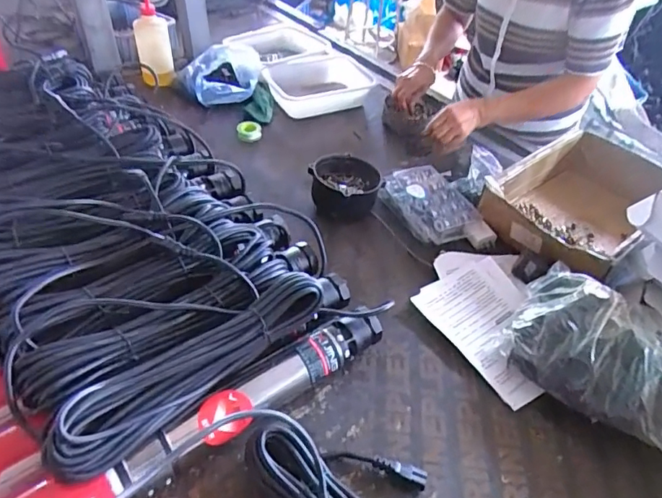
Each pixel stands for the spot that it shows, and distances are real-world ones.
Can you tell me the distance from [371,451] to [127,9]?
1.331 m

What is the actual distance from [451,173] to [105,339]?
31.16 inches

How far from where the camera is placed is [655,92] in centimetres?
231.3

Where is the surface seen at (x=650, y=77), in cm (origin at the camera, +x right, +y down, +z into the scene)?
(146.8, -78.7, 229.8)

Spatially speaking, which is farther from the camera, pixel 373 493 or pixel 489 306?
pixel 489 306

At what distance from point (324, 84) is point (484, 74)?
399 millimetres

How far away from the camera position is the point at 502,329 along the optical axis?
2.434 feet

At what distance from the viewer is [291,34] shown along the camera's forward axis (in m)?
1.405

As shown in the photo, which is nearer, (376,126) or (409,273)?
(409,273)

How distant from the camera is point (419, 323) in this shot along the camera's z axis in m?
0.778

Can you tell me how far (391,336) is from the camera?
2.491ft

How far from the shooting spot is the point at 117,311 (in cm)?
62.5

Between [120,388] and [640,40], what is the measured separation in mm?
2640

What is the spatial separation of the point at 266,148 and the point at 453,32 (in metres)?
0.589

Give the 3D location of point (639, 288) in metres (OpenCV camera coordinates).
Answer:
(0.494, 0.062, 0.802)

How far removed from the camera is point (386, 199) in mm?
990

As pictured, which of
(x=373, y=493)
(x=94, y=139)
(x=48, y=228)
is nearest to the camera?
(x=373, y=493)

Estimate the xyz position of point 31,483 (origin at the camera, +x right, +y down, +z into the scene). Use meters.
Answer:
(-0.305, 0.239, 0.517)

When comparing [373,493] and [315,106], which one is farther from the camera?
[315,106]

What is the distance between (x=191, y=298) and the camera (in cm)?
65.3

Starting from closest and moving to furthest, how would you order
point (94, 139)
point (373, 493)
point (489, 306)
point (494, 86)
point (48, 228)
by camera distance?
point (373, 493), point (48, 228), point (489, 306), point (94, 139), point (494, 86)

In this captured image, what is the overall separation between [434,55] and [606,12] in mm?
409

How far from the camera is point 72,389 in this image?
1.750ft
